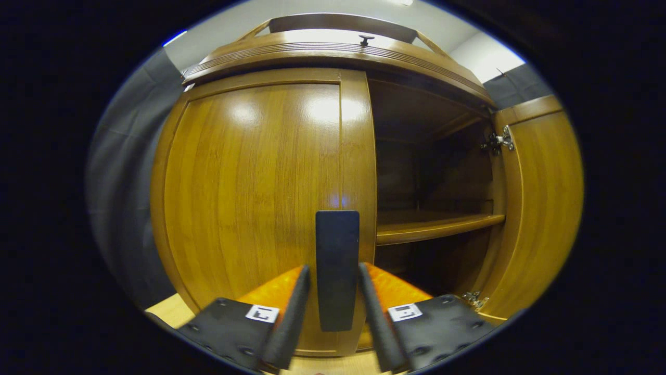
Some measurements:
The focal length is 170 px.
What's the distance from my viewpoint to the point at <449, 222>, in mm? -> 193 mm.
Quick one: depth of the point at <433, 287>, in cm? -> 33.8 cm.
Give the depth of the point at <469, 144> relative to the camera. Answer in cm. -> 26.1 cm.
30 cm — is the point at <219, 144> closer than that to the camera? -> Yes.
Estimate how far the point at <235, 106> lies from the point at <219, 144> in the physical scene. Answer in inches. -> 2.0 in.
